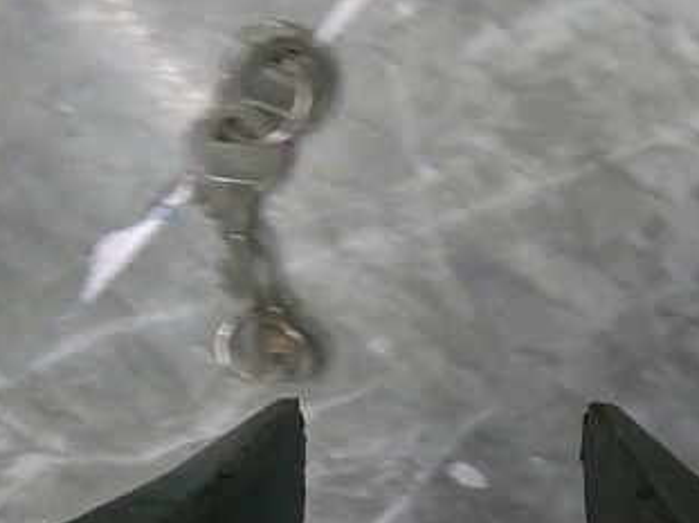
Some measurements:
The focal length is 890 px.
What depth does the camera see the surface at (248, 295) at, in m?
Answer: ~0.189 meters
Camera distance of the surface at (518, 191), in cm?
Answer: ~17.4 centimeters
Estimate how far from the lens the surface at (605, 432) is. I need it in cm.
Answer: ~12.3 centimeters
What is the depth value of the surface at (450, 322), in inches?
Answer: ~7.2 inches
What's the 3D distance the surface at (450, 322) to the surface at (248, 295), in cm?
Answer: ~4.3 centimeters
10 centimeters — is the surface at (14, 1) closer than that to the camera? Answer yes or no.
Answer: no
